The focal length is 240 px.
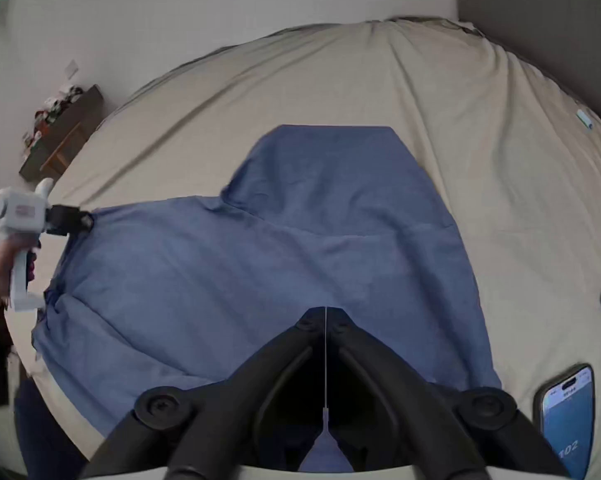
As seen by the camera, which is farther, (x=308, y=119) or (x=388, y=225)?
(x=308, y=119)

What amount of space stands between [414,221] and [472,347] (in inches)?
4.62

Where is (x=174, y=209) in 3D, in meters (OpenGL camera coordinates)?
(-0.171, 0.037, -0.291)

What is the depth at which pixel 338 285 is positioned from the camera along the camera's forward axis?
18.9cm

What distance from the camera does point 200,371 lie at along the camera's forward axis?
0.586 ft

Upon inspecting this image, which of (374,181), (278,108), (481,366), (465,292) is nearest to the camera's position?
(481,366)

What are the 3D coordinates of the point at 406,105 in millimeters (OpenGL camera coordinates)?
(157, 201, -288)

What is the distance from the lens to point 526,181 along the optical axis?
0.175 meters

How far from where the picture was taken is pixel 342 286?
0.614ft

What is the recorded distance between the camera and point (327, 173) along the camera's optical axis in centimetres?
24.9

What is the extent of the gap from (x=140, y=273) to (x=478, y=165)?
0.421 meters

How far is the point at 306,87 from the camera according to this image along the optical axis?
0.392m

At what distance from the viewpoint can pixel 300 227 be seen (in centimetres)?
22.4

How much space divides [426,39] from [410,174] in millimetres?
659

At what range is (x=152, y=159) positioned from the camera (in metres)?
0.402

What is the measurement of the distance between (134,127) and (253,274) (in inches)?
28.93

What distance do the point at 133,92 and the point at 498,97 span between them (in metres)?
1.849

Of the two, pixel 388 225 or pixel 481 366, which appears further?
pixel 388 225

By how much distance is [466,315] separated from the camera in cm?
14.1

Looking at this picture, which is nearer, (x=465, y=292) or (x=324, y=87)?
(x=465, y=292)

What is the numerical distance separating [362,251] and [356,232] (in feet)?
0.063

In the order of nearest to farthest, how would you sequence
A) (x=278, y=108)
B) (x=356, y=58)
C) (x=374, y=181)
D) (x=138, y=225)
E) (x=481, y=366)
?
(x=481, y=366) → (x=374, y=181) → (x=138, y=225) → (x=278, y=108) → (x=356, y=58)

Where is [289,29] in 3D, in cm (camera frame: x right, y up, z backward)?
(-8.6, 99.6, -81.9)
